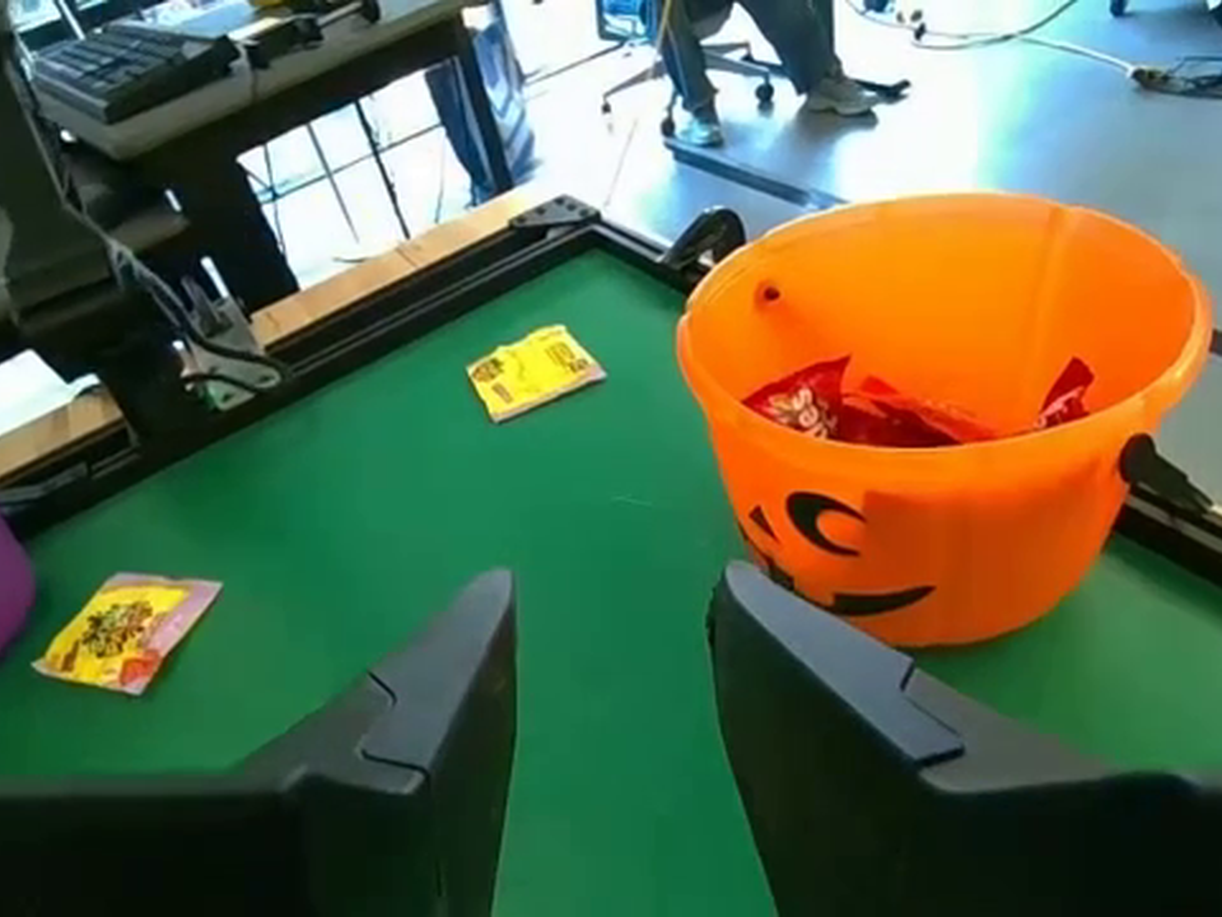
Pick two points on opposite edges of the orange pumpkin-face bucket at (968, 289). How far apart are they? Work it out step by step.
Physical span ~ 17.7 cm
Edge pixels: (714, 270), (1121, 496)
Apparent span = sqrt((1121 - 714)**2 + (496 - 270)**2) = 466 px
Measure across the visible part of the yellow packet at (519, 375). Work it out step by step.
Physical span ~ 8.0 cm
Edge pixels: (476, 393), (582, 349)
Apparent span = sqrt((582 - 476)**2 + (393 - 349)**2) = 115 px
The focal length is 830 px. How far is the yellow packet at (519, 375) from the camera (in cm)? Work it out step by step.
Distance from the camera = focal length * physical span / apparent span = 830 * 8.0 / 115 = 57.7 cm
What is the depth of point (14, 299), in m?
0.508
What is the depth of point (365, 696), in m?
0.068
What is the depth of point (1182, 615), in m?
0.336
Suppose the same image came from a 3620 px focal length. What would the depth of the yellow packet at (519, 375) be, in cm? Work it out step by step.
Distance from the camera = focal length * physical span / apparent span = 3620 * 8.0 / 115 = 251.8 cm
